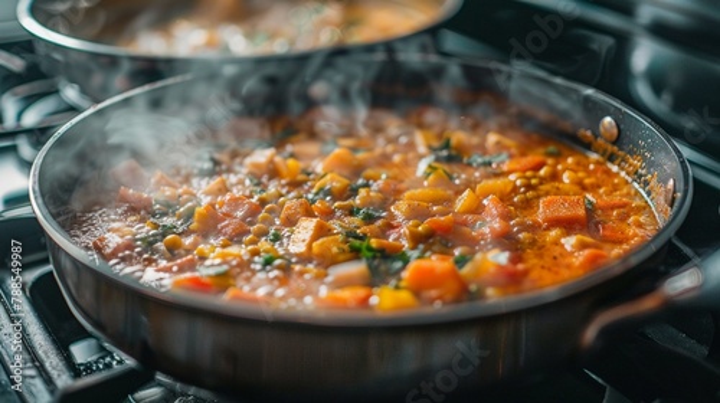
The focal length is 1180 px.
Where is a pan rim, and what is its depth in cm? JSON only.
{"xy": [370, 320], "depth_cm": 49.7}
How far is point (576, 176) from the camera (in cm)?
74.3
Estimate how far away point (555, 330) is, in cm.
53.2
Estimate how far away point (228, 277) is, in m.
0.616
